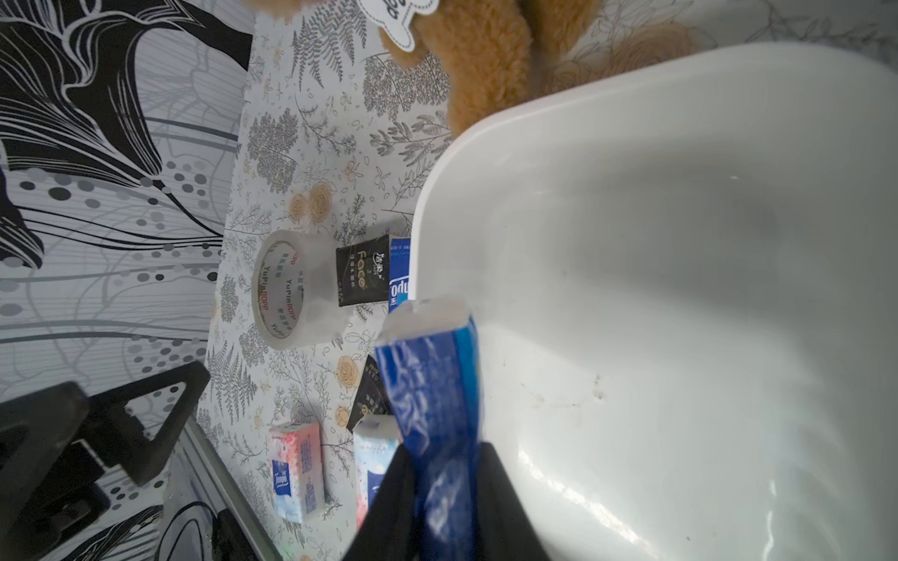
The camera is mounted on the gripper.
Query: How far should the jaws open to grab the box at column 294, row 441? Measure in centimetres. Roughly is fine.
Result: About 5 centimetres, judging by the image.
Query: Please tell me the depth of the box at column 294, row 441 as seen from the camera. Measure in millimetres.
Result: Close to 287 millimetres.
